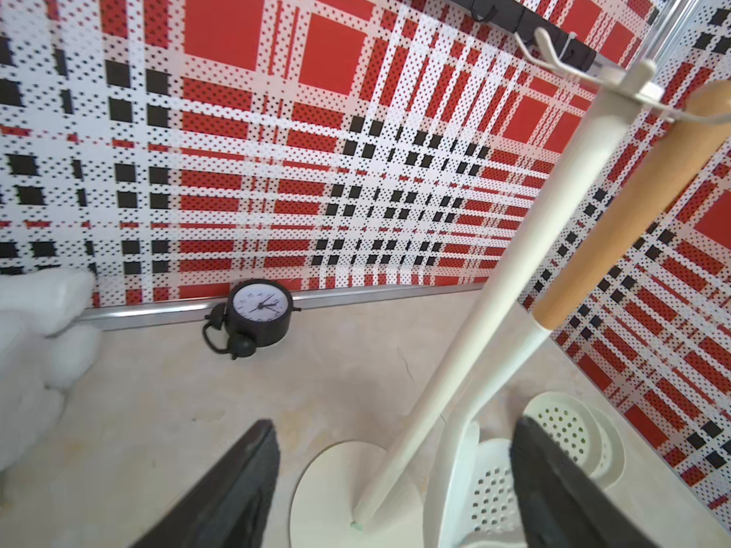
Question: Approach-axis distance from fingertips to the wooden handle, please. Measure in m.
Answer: 0.072m

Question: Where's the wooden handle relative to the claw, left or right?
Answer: Right

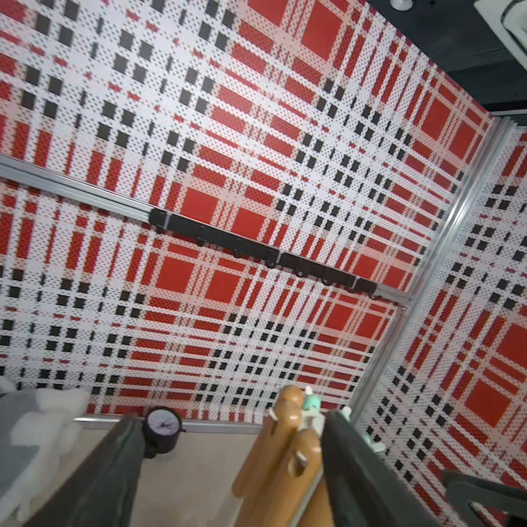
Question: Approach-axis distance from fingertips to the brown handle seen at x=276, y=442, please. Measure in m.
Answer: 0.079m

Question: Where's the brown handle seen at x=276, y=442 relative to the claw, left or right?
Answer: Right

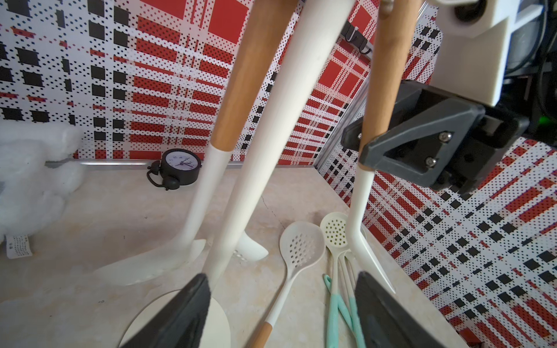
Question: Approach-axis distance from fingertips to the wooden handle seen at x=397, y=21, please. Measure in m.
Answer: 0.057m

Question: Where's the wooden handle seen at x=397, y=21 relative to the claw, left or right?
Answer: Right

